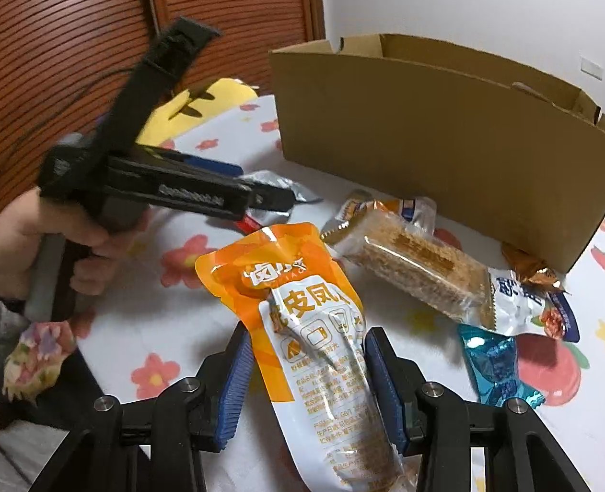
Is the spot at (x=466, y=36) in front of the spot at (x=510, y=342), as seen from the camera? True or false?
False
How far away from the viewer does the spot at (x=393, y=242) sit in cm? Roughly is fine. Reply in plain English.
Maybe 13 cm.
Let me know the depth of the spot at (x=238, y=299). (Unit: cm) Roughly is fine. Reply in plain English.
12 cm or so.
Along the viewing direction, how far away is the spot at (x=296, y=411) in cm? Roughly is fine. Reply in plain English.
About 10 cm.
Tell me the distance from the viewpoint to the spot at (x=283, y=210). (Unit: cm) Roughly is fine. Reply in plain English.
21 cm or so.
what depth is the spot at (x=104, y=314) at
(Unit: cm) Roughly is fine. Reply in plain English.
The spot at (x=104, y=314) sits about 18 cm away.
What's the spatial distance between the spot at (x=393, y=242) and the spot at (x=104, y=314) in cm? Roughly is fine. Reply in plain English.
21 cm
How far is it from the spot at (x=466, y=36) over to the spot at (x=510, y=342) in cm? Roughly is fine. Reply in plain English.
About 204 cm.
